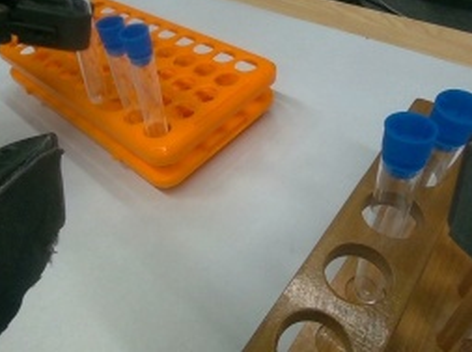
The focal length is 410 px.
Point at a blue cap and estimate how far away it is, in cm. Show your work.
Location: (459, 107)
Opposite edges: (458, 90), (458, 146)
Size in the image = 146 − 90 = 56 px
Physical size ≈ 2.0 cm
Distance from the camera = focal length × physical size / size in the image = 410 × 2.0 / 56 = 14.6 cm
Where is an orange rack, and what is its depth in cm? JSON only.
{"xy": [215, 77], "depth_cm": 30.0}
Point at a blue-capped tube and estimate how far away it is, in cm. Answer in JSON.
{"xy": [137, 40], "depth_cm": 21.1}
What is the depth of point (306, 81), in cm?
36.3
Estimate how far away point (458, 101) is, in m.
0.140
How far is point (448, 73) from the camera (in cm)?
34.9
